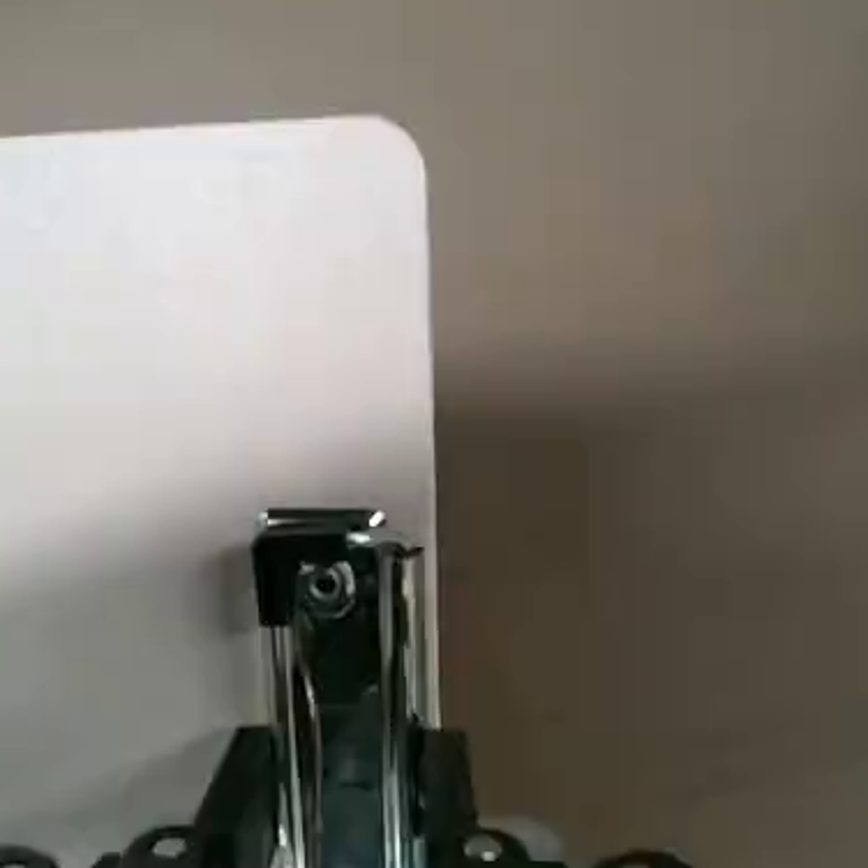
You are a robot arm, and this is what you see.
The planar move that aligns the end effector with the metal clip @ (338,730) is 0.2 cm to the left and 1.0 cm up.
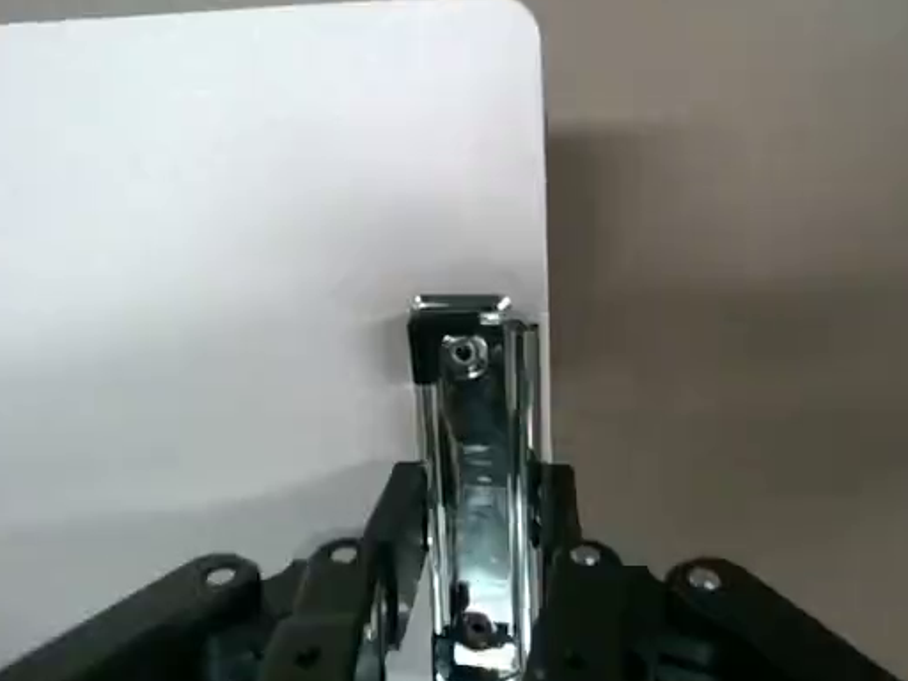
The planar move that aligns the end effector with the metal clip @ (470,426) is 0.3 cm to the left and 2.0 cm up.
